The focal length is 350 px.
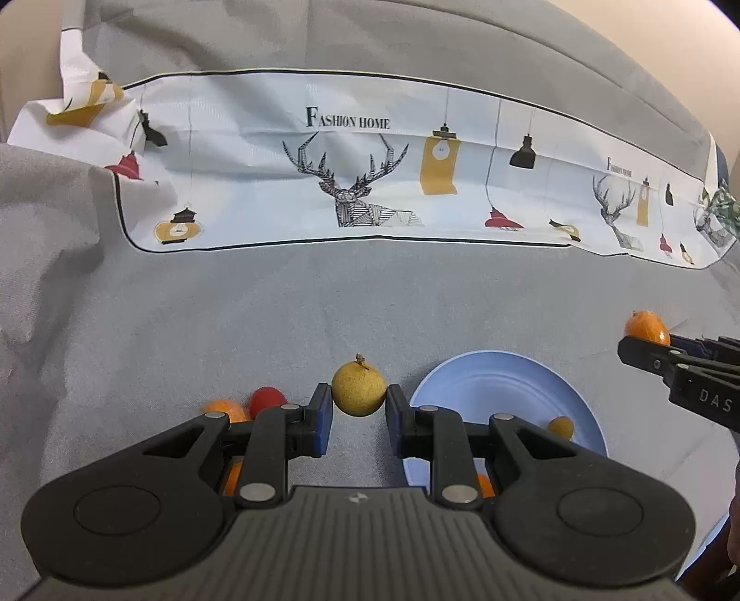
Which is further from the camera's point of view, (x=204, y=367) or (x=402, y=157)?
(x=402, y=157)

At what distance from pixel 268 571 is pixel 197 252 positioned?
0.391 m

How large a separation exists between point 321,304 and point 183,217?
24.3 centimetres

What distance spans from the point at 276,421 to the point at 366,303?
270mm

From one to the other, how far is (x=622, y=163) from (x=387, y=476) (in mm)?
827

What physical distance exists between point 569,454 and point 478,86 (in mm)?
568

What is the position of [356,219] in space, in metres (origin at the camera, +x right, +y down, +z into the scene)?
(-0.007, -0.124, 0.460)

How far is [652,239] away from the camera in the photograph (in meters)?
0.675

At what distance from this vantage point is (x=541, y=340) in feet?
1.194

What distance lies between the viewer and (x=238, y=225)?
1.370ft

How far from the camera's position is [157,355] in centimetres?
26.8

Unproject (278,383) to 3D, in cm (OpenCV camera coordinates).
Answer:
(-6.9, 6.1, 27.8)

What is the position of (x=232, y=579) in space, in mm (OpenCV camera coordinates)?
(-20, 41, 38)

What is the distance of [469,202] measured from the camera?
54.4 cm

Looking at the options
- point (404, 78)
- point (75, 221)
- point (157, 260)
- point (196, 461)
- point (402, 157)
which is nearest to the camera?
point (196, 461)

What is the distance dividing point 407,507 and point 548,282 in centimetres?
47.1

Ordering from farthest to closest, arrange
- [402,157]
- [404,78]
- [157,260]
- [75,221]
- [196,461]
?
[402,157] → [404,78] → [157,260] → [75,221] → [196,461]

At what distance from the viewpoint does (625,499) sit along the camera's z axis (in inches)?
1.84

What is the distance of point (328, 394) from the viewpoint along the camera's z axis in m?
0.136

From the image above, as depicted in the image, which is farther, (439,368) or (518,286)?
(518,286)

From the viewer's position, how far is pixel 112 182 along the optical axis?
250 mm

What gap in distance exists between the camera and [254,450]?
77 mm
